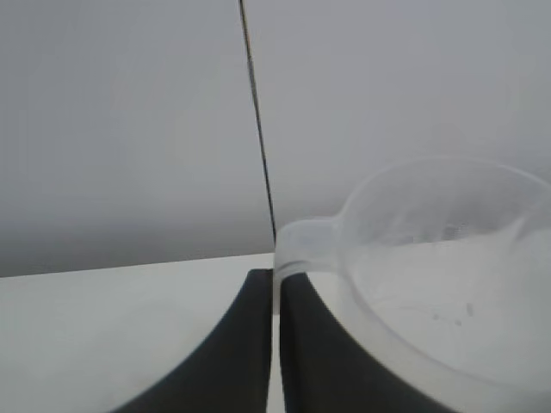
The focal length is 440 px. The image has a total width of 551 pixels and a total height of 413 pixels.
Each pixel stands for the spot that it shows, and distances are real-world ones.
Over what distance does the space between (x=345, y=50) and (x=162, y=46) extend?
0.567ft

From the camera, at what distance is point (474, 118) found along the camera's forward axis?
1.563ft

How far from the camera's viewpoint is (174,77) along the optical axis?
0.440m

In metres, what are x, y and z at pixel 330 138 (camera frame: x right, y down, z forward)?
(0.051, -0.064, 0.479)

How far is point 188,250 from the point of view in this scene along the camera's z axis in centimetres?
57.2

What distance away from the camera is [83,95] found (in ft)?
1.474

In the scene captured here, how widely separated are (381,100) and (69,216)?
384mm

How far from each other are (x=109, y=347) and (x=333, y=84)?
0.323 metres

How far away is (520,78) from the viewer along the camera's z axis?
0.452m

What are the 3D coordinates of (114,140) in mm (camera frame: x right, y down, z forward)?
(-179, -62, 480)

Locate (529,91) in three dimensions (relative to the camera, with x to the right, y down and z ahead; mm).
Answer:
(252, -109, 461)

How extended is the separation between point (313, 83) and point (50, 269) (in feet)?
1.362

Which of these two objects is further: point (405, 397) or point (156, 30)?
point (156, 30)

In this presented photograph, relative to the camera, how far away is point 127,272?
49.1cm

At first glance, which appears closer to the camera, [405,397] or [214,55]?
[405,397]

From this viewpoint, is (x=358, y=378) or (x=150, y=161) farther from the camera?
(x=150, y=161)

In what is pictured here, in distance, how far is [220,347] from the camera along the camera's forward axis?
0.269 feet

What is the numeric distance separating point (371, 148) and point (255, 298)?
41.1 centimetres

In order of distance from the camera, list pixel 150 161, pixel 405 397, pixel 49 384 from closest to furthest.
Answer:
pixel 405 397 < pixel 49 384 < pixel 150 161

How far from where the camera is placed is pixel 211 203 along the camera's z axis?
20.84 inches

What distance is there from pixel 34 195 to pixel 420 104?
44.0cm

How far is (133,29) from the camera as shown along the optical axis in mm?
413

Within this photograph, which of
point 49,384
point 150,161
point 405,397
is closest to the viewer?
point 405,397
